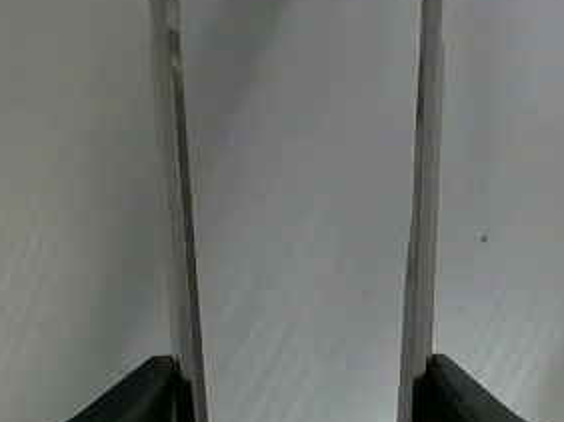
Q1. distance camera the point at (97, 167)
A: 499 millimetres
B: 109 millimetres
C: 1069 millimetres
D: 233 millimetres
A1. D

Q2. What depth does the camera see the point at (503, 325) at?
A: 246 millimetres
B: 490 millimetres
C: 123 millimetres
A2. A

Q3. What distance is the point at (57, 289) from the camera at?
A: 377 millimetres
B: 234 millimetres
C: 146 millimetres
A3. B

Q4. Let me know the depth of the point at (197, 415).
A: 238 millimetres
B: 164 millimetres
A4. A

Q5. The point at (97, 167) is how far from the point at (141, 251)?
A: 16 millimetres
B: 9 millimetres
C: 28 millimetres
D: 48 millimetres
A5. C

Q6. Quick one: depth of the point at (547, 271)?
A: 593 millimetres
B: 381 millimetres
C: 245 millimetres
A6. C

